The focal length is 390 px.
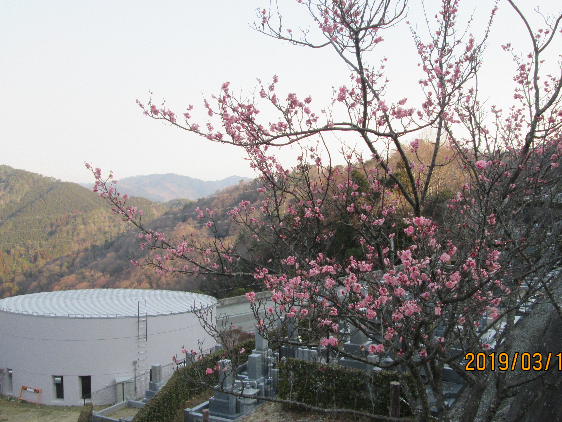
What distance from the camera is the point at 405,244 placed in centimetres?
578

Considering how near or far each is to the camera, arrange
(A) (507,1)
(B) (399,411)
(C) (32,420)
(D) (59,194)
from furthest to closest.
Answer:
(D) (59,194)
(C) (32,420)
(B) (399,411)
(A) (507,1)

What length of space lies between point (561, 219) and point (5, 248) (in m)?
73.3

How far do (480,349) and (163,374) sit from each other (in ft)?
42.4

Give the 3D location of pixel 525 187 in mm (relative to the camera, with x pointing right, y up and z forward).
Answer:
(2532, 246, 3779)

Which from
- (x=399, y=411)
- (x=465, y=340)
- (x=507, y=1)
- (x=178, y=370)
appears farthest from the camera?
(x=178, y=370)

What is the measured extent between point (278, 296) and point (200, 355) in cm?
904

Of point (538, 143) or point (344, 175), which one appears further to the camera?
point (344, 175)

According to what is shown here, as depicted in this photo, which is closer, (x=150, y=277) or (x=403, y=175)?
(x=403, y=175)

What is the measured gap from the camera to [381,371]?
22.6 ft

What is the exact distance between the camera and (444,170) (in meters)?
13.1

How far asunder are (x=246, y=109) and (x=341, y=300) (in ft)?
6.39

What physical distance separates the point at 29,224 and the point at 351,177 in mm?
75884

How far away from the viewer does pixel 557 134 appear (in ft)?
12.5

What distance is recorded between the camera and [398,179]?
105 inches

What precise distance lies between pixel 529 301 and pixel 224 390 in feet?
8.69

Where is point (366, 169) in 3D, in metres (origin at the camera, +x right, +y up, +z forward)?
(1.01, 0.49, 4.45)

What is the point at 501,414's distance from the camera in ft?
17.9

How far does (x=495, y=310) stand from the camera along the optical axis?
10.3 ft

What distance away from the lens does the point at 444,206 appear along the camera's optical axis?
9.47 meters

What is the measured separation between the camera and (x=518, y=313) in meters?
9.64

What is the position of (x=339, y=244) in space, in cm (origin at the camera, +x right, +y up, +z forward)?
(219, -122, 1404)
